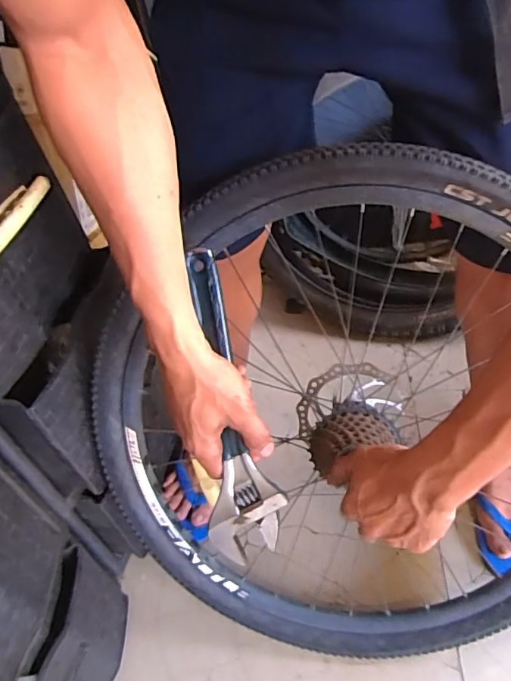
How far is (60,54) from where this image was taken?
35.5 cm

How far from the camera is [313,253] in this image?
45.14 inches

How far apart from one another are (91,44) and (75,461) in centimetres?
44.1

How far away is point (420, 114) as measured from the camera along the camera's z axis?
19.48 inches

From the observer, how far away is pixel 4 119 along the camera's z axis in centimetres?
58.3

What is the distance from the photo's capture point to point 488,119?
46.1 centimetres

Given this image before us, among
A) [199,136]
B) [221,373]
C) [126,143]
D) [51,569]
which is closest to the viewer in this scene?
[126,143]

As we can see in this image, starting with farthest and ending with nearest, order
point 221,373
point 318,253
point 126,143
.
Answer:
point 318,253 > point 221,373 > point 126,143

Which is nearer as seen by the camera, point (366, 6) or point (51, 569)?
point (366, 6)

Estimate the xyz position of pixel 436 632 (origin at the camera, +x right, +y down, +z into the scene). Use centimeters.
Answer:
(23.7, 38.4, 61.4)

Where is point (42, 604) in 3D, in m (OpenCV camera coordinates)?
(-0.236, 0.297, 0.564)

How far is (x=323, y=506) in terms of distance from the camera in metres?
0.800

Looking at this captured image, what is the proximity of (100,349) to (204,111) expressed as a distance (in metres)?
0.281

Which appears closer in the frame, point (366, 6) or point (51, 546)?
point (366, 6)

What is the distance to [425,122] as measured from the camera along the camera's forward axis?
497 millimetres

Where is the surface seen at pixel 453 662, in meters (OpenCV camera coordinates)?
(0.268, 0.437, 0.632)

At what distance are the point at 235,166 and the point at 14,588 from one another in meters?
0.499

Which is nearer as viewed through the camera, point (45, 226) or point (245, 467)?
point (245, 467)

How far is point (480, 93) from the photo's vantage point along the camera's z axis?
44.8cm

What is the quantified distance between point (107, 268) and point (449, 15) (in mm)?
483

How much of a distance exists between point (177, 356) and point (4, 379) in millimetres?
244

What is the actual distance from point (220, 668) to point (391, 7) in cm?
80.1

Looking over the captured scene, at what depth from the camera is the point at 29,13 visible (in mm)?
315
